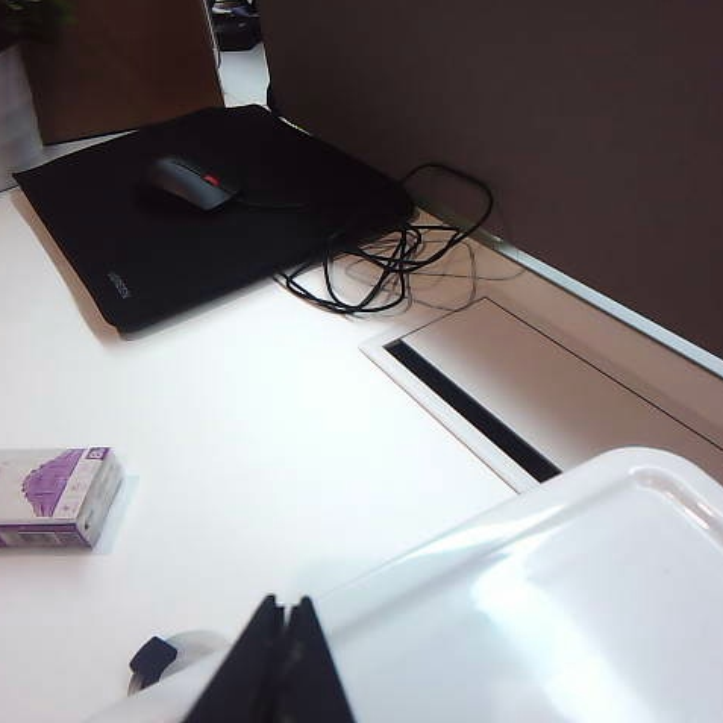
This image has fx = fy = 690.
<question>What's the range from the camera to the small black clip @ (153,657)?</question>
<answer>The camera is 0.303 meters from the small black clip @ (153,657).</answer>
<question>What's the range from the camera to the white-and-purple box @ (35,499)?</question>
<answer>The camera is 0.369 meters from the white-and-purple box @ (35,499).</answer>
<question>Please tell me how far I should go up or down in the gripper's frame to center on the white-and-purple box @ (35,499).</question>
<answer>The gripper's vertical error to the white-and-purple box @ (35,499), expressed in its own frame, is 0.176 meters down.</answer>
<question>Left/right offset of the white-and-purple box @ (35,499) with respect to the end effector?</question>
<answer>0.165 meters to the left or so.</answer>
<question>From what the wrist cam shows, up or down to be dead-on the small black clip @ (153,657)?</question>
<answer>The answer is down.</answer>
